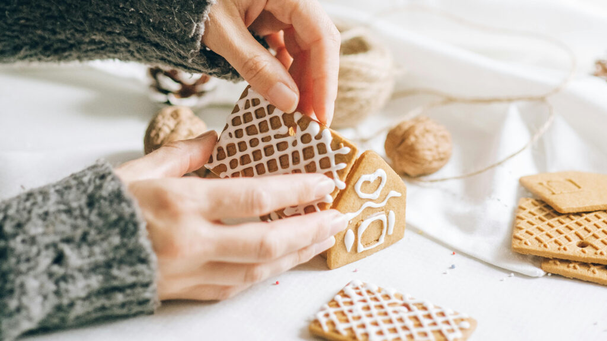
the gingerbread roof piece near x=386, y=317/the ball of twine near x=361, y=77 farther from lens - The ball of twine.
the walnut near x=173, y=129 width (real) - 3.5 cm.
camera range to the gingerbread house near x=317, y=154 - 34.2 cm.
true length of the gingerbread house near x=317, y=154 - 10.0 cm.
